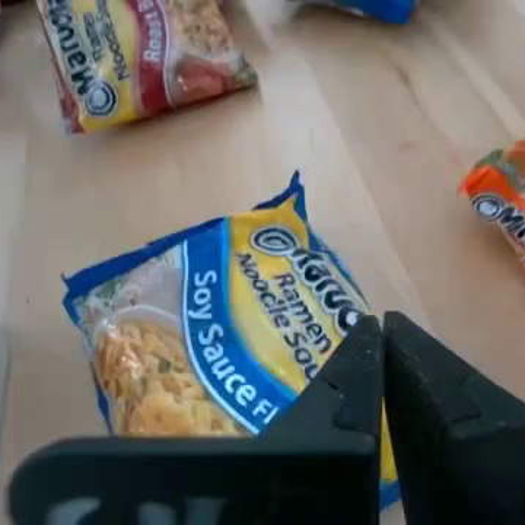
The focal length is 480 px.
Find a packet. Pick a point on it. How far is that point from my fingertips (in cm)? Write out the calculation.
Where the fingertips would meet: pixel (374, 346), depth ≈ 10.9 cm
Packet: pixel (216, 314), depth ≈ 17.3 cm
Forward = object depth − fingertip depth = 17.3 − 10.9 = 6.4 cm
Right of the fingertips ≈ -5.1 cm
Down from the fingertips ≈ -0.1 cm
Total distance = √(forward² + right² + down²) = √(6.4² + (-5.1)² + (-0.1)²) = 8.2 cm
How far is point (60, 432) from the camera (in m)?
0.188
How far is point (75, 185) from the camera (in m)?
0.272
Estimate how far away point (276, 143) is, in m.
0.268
